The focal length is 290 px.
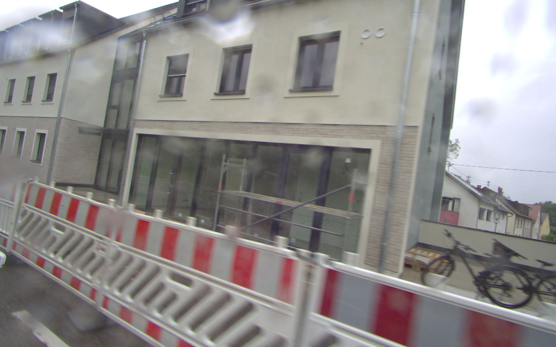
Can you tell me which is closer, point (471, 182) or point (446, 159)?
point (446, 159)

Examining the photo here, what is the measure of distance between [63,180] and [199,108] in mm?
9060

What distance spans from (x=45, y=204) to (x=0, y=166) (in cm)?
1819

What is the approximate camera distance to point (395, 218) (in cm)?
560

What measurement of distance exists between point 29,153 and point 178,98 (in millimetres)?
10709

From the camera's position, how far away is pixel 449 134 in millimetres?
15427

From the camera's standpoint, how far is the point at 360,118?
620 cm

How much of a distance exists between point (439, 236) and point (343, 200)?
17.2 feet

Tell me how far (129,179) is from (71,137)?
5.75 meters

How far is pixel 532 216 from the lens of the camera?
65177 millimetres

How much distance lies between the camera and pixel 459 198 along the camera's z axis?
32.8m

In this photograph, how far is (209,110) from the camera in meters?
8.59

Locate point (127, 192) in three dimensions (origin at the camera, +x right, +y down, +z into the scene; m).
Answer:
(-5.23, 0.63, 10.24)

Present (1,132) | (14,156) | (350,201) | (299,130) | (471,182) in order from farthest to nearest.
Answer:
(471,182), (1,132), (14,156), (350,201), (299,130)

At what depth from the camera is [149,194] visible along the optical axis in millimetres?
9810

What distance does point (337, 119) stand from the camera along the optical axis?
6.48m

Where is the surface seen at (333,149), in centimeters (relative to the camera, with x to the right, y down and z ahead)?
(125, -51, 655)

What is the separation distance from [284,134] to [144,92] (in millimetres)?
6099

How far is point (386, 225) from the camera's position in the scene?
556 centimetres

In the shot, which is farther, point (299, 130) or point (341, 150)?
point (299, 130)

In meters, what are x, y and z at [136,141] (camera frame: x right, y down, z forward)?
(-4.96, -1.06, 10.32)

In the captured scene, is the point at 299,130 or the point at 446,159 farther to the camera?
the point at 446,159

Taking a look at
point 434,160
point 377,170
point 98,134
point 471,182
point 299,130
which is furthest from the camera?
point 471,182
